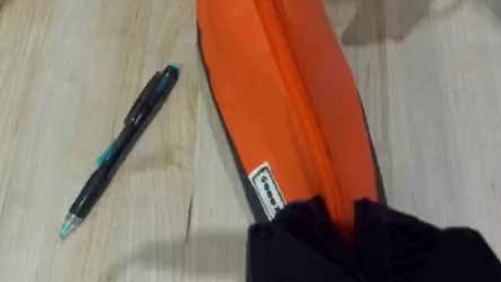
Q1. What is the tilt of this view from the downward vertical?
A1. 21 deg.

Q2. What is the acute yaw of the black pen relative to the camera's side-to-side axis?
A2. 60 deg.

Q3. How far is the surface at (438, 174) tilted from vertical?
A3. 90 deg.

